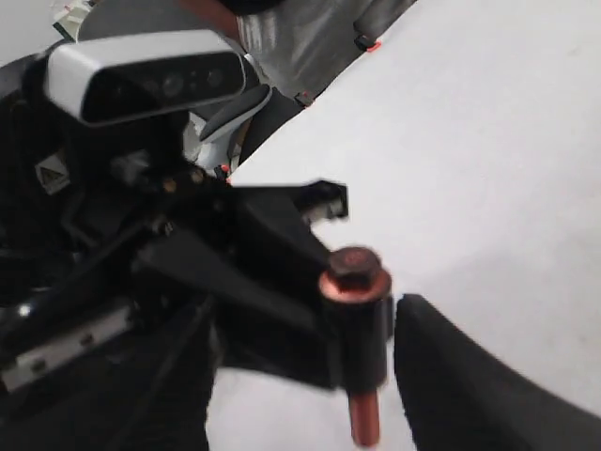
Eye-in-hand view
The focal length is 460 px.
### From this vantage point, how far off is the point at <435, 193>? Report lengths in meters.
0.392 meters

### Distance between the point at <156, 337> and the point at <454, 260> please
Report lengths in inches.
10.8 inches

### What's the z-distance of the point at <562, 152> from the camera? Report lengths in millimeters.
343 millimeters

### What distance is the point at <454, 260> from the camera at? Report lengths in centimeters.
33.4 centimeters

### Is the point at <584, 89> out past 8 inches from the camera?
Yes

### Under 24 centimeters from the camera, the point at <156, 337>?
Yes

